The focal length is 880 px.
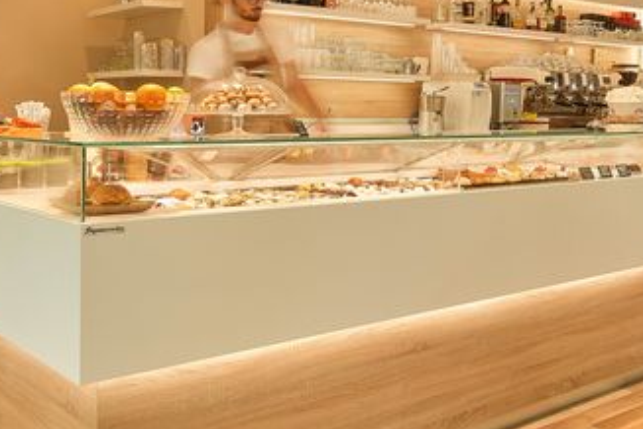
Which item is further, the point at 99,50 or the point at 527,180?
the point at 99,50

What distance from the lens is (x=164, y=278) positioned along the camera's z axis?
8.06 feet

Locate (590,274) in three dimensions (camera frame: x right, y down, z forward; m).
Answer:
(1.12, 0.25, 3.57)

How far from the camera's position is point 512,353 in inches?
134

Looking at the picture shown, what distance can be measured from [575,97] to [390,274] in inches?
88.4

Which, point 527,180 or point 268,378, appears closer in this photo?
point 268,378

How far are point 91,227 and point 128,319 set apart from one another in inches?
10.5

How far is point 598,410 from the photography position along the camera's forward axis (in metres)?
3.62

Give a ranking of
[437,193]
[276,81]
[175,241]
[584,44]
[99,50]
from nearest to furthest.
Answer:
[175,241] < [437,193] < [276,81] < [99,50] < [584,44]

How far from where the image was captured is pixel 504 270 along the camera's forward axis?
3.25 meters

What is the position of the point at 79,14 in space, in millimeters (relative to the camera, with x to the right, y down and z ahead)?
(-1824, -1535, 6927)

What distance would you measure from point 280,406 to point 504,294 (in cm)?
98

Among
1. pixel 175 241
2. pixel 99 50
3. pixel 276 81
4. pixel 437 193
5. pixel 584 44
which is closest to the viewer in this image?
pixel 175 241

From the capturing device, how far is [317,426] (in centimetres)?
288

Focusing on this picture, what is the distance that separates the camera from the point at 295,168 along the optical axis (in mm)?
2894

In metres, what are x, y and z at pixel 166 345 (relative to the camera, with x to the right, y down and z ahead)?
(-0.41, 0.35, 2.47)

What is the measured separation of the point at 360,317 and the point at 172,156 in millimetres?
796

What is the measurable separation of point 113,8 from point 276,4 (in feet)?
4.00

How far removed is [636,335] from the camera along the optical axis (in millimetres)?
3925

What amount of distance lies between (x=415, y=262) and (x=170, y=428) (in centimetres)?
94

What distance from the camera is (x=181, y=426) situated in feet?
8.58

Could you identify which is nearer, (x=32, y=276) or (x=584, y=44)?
(x=32, y=276)

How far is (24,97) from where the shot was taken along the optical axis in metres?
6.79
